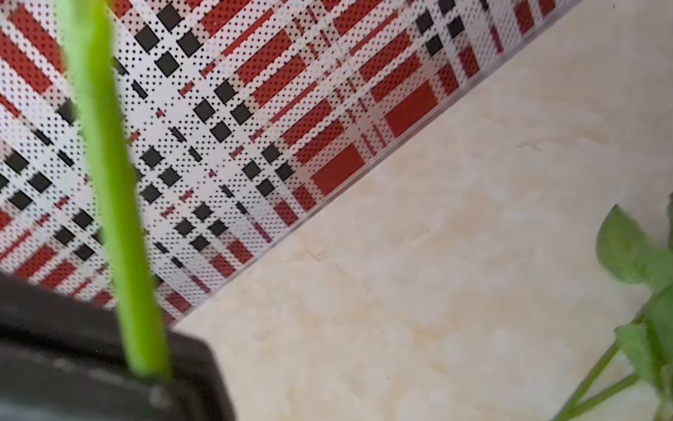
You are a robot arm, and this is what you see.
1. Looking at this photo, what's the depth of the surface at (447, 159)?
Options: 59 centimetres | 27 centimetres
59 centimetres
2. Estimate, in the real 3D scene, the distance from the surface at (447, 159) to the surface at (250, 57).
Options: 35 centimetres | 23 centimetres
23 centimetres
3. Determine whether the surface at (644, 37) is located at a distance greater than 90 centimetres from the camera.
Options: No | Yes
No
